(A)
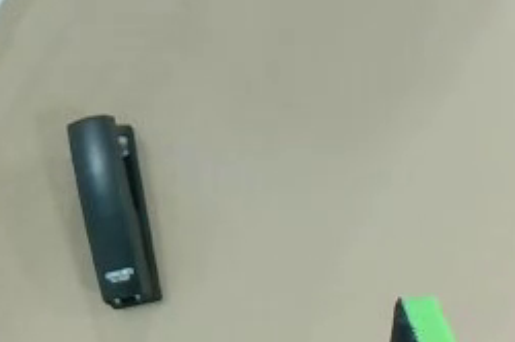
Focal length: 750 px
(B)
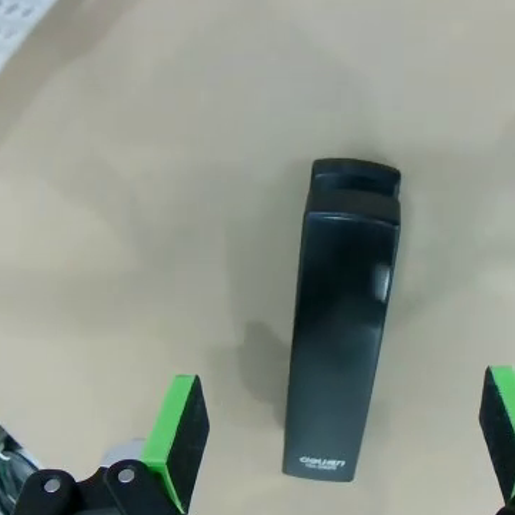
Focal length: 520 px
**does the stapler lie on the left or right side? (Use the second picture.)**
right

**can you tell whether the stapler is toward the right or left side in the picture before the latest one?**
left

